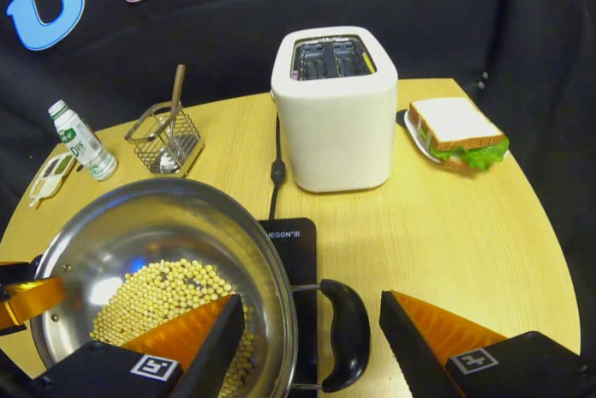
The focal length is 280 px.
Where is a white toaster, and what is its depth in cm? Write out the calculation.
Position in the image: (335, 75)
Edge pixels: (277, 109), (396, 109)
Apparent size = 396 − 277 = 119 px
True size ≈ 11.2 cm
Distance = focal length × true size ÷ apparent size = 280 × 11.2 ÷ 119 = 26.4 cm
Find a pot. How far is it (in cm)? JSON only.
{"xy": [159, 219], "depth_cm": 23.6}
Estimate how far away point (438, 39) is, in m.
0.591
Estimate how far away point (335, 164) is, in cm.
30.0
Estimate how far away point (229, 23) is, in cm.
53.0
